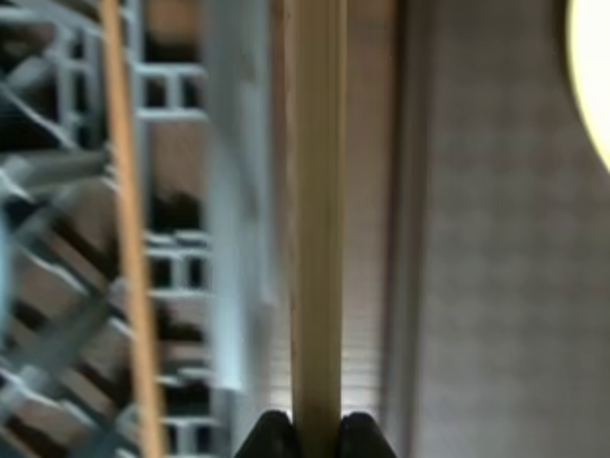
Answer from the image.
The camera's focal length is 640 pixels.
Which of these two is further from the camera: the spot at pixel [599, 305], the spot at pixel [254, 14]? The spot at pixel [599, 305]
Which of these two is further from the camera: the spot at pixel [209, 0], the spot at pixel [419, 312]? The spot at pixel [419, 312]
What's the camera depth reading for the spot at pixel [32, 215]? Approx. 23.1 centimeters
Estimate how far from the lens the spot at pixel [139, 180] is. Approx. 23.4 centimeters
